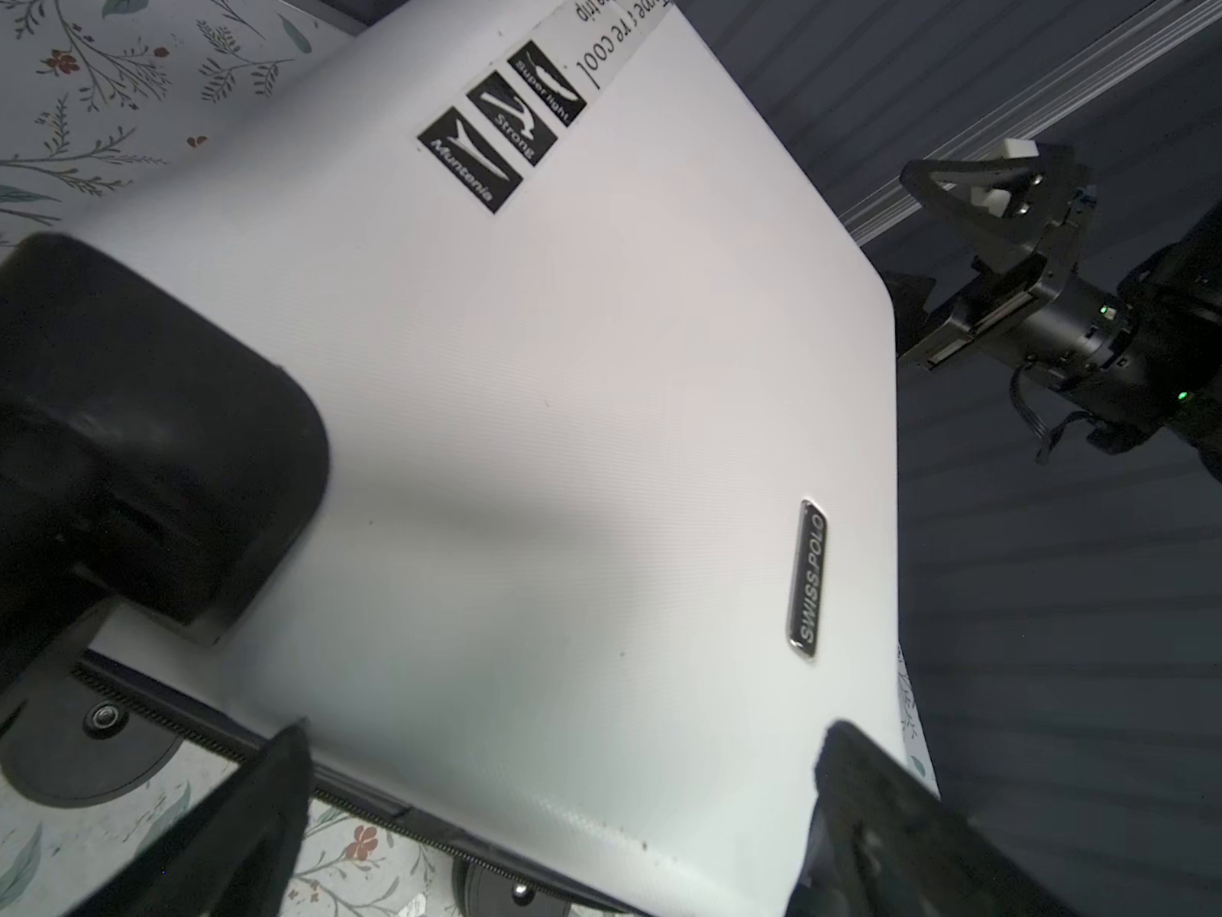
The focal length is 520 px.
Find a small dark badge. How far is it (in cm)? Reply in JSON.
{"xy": [805, 600], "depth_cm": 18.4}
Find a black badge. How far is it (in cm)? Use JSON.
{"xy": [454, 141], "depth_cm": 15.1}
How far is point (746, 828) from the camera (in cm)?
14.4
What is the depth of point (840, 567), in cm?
20.2
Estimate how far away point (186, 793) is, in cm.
23.6
